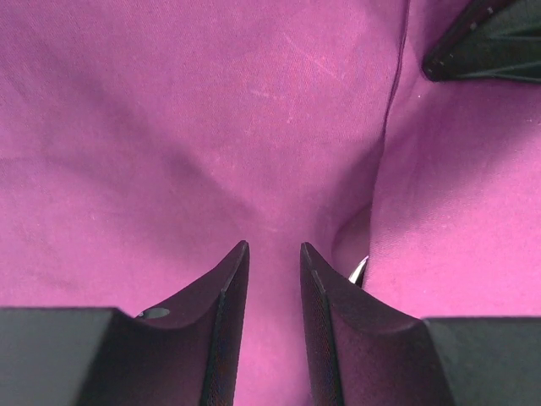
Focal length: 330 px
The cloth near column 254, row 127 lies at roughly 0.16 m from the camera.
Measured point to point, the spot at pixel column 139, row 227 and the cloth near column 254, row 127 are 0.08 m apart.
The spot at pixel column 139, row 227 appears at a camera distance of 0.17 m.
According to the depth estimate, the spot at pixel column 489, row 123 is 0.14 m from the camera.
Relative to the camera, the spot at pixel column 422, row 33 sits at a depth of 0.16 m.
